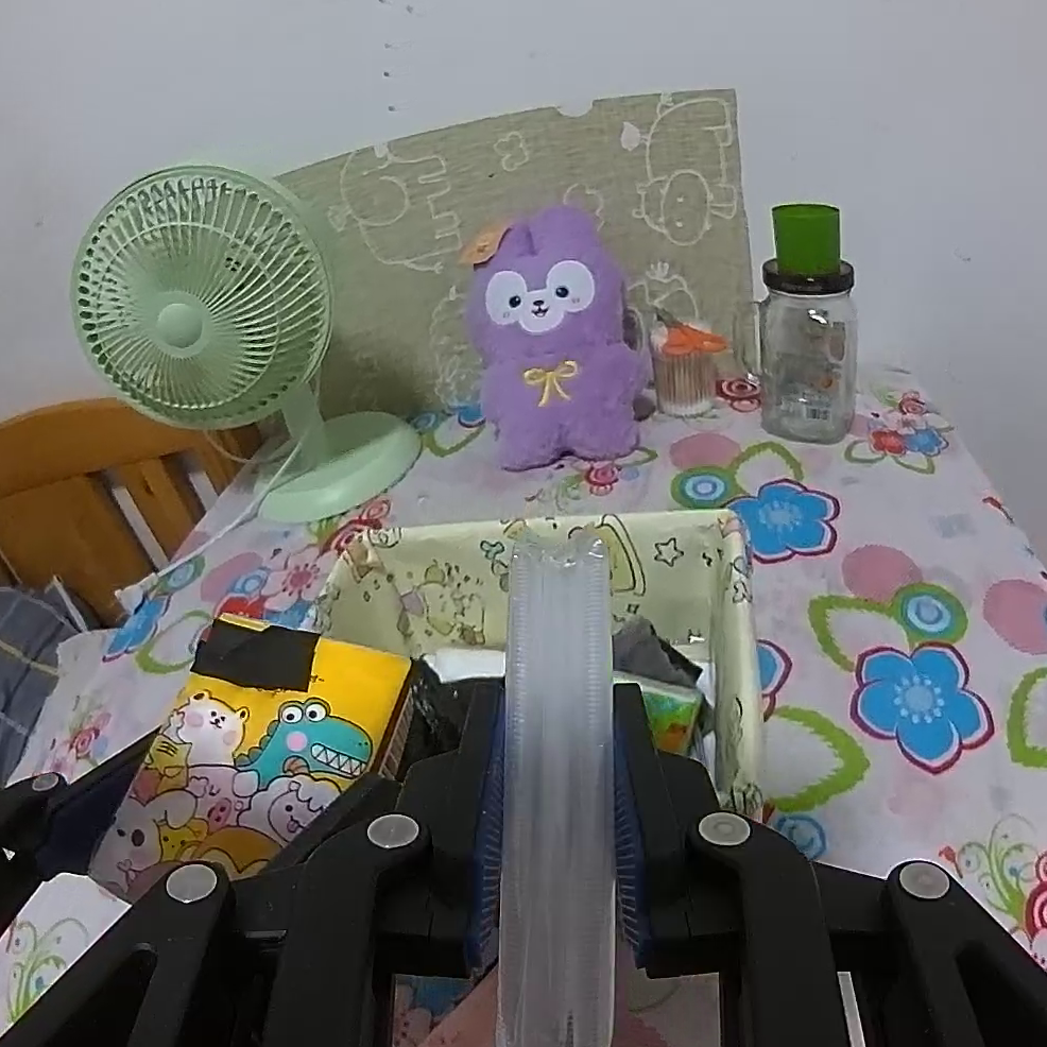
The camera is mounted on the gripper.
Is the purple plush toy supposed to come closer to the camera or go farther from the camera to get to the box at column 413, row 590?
closer
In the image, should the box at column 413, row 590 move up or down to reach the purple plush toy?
up
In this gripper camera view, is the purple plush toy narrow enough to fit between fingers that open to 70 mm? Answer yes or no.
No
